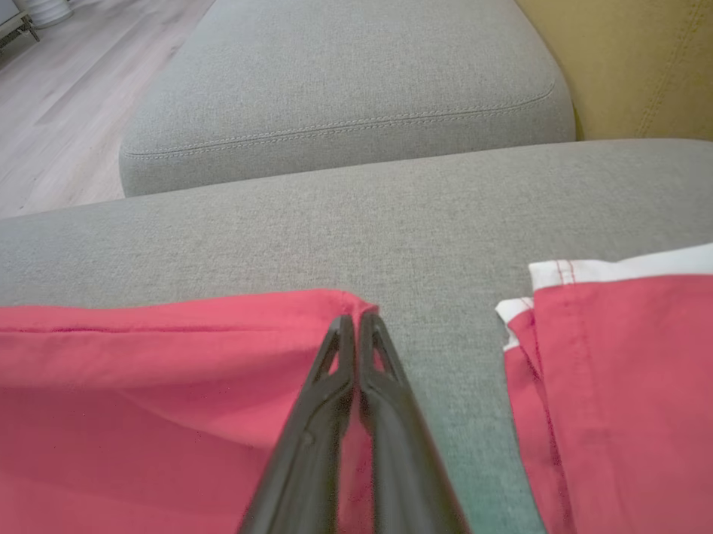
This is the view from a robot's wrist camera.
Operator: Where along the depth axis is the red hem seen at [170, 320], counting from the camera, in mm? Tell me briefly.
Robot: Depth: 136 millimeters.
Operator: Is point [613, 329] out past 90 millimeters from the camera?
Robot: Yes
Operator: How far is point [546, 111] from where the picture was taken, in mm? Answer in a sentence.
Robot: It's 399 millimeters away.
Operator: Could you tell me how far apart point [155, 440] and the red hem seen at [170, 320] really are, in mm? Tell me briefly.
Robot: About 54 millimeters, straight-line.
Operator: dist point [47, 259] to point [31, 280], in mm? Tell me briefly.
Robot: Roughly 20 millimeters.
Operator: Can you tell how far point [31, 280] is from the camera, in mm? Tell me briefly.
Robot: Close to 244 millimeters.
